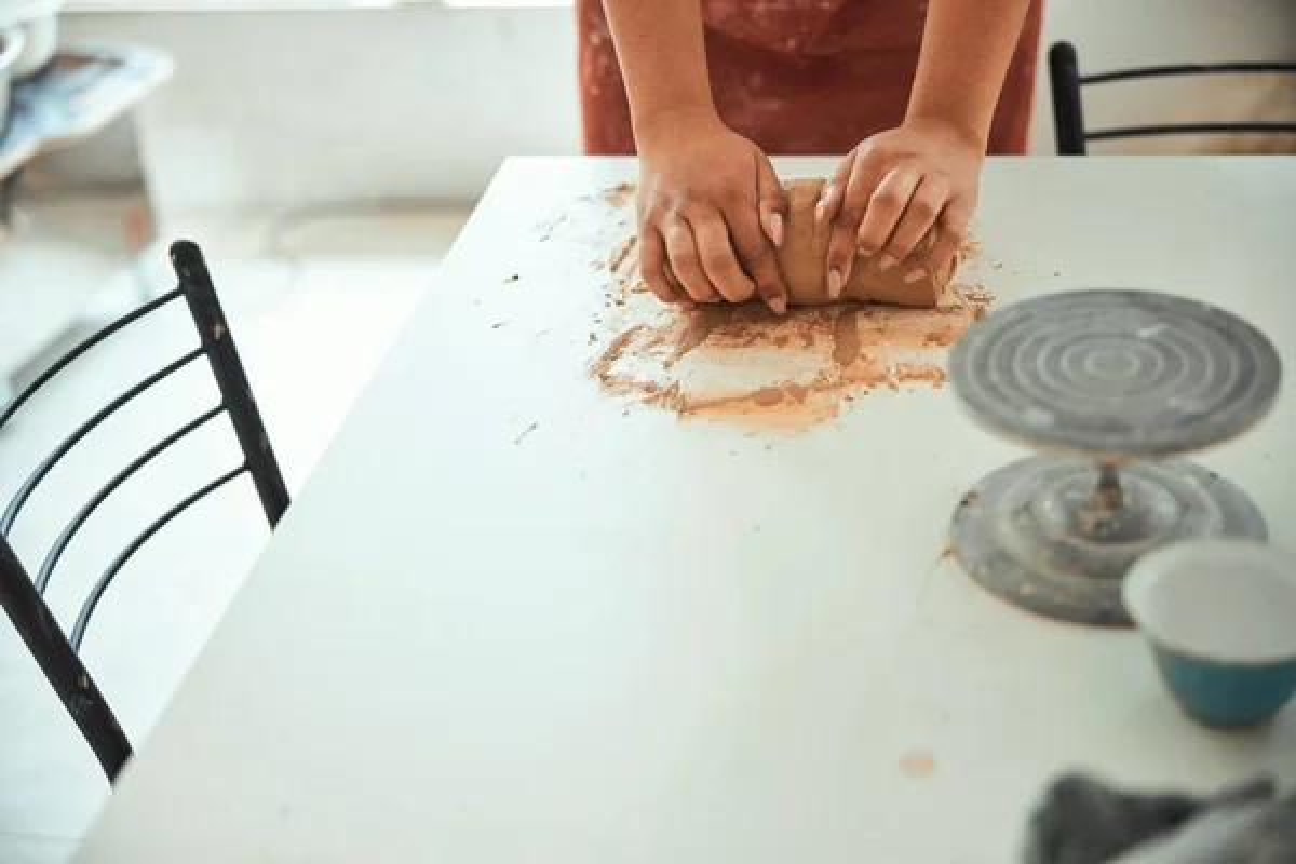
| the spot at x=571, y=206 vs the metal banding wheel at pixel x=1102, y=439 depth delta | 0.6 m |
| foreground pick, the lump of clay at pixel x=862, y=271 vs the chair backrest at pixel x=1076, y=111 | The lump of clay |
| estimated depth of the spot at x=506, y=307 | 1.6 m |
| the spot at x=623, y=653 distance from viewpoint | 1.3 m |
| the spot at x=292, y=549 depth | 1.4 m |
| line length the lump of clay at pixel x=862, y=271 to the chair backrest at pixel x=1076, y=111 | 0.6 m |
